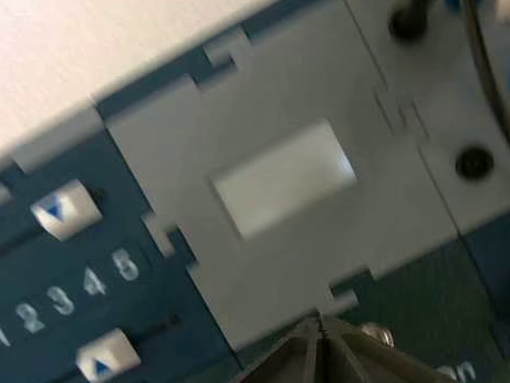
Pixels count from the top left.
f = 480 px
**Determine the physical width of the pale display. Round it. Reply in plain English.**
The true width of the pale display is 3 cm.

**how long the pale display is? Round it. Reply in plain English.**
The maximum extent of the pale display is roughly 5 cm.

**What's the range from the camera to the pale display? Round it. Reply in plain English.**
The range from the camera to the pale display is 18 cm.

